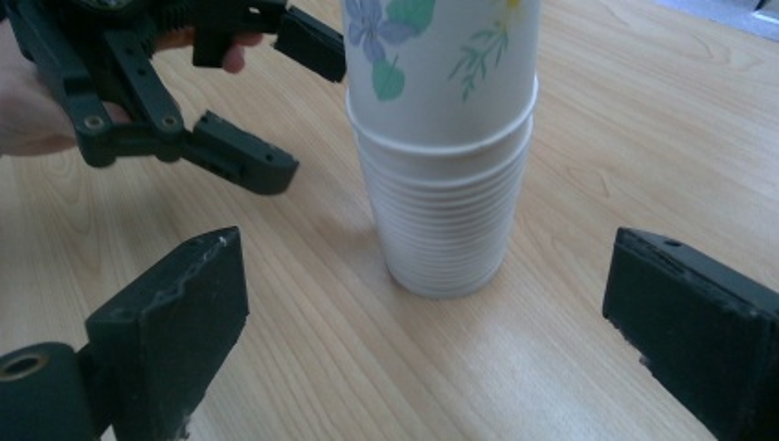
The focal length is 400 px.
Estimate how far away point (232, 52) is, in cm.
20.8
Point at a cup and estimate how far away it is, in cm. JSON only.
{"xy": [441, 94], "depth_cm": 11.9}
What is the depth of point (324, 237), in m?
0.257
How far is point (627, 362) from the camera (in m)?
0.192
